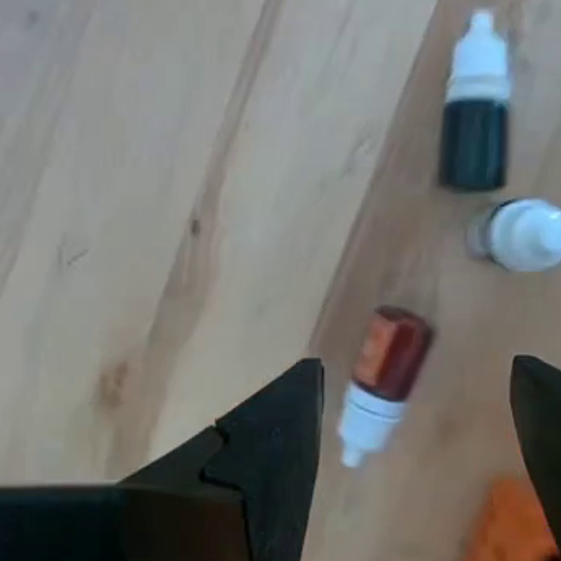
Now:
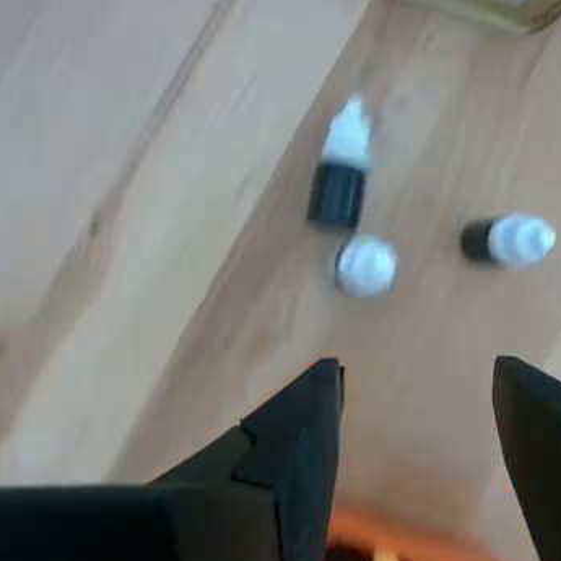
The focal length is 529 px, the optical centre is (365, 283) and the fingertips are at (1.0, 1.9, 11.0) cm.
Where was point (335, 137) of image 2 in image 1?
[462, 67]
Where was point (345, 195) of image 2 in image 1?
[488, 142]
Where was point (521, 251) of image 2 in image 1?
out of view
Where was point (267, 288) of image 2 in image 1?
[400, 273]
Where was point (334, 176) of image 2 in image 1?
[470, 118]
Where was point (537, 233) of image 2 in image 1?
out of view
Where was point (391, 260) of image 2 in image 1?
out of view
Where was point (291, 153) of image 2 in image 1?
[409, 98]
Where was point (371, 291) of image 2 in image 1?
[540, 264]
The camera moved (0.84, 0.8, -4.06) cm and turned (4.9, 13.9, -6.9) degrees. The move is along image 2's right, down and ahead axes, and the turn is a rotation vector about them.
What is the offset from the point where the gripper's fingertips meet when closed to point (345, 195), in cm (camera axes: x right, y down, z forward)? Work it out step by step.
In image 1: (488, 142)
Lens distortion: small
Corrected for the turn = (488, 142) rotated by (-4.9, -13.9, 6.9) degrees = (369, 200)
Disparity in x = 369 − 345 = 24 px
Pixels from centre = 369 − 365 = 4 px
Depth = (focal length × move right − pixels from centre × move ahead) ÷ disparity = (529 × 0.84 − 4 × (-4.06)) ÷ 24 = (444.36 − (-16.24)) ÷ 24 = 460.6 ÷ 24 = 19.2 cm
Right of the camera = (x − centre x) × depth ÷ focal length = (345 − 365) × 19.2 ÷ 529 = -0.7 cm
Down from the camera = (y − centre y) × depth ÷ focal length = (195 − 283) × 19.2 ÷ 529 = -3.2 cm
From the fingertips = (right, down, depth) − fingertips = (-0.7, -3.2, 19.2) − (1.0, 1.9, 11.0) = (-1.7, -5.1, 8.2) cm
Would the fingertips close on that exact spot? no
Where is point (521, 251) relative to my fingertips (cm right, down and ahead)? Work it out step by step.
In image 1: out of view, so can't triangulate
Estimated depth ≈ 18.3 cm
Right of the camera = (x − centre x) × depth ÷ focal length = (521 − 365) × 18.3 ÷ 529 = 5.4 cm
Down from the camera = (y − centre y) × depth ÷ focal length = (251 − 283) × 18.3 ÷ 529 = -1.1 cm
From the fingertips = (right, down, depth) − fingertips = (5.4, -1.1, 18.3) − (1.0, 1.9, 11.0) = (4.4, -3.0, 7.3) cm
Would the fingertips close on that exact spot? no
